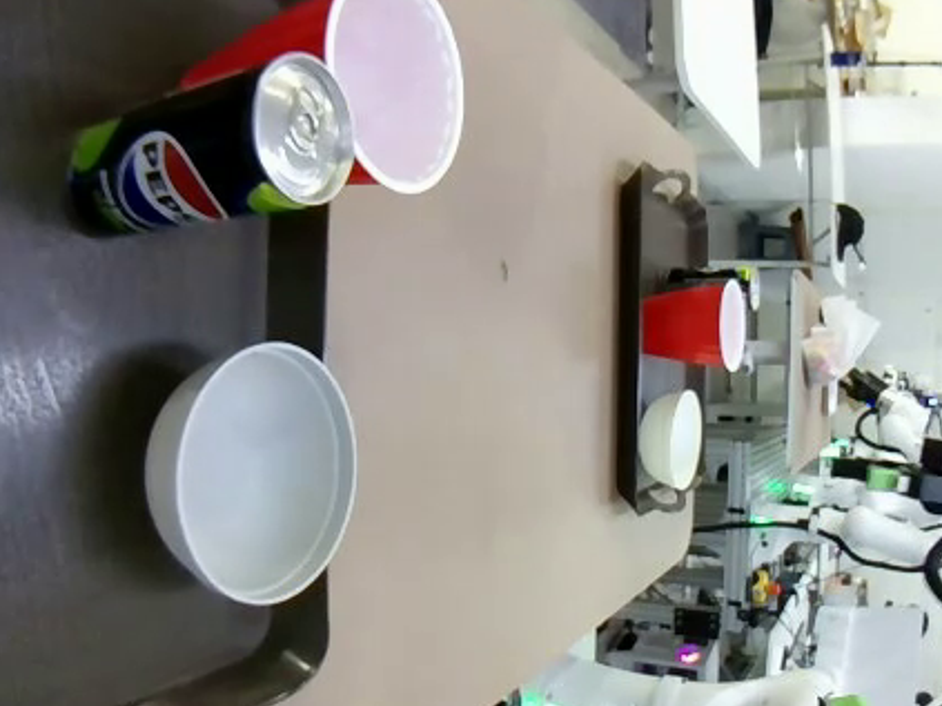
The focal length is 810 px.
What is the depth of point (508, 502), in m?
0.653
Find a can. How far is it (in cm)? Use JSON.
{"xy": [254, 143], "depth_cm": 22.5}
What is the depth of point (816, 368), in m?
2.465
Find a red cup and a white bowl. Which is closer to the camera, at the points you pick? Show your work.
Red cup: pixel (693, 326), depth ≈ 83.0 cm
White bowl: pixel (254, 437), depth ≈ 36.5 cm
Depths: 36.5 < 83.0
Closer: white bowl
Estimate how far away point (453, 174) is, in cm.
54.6
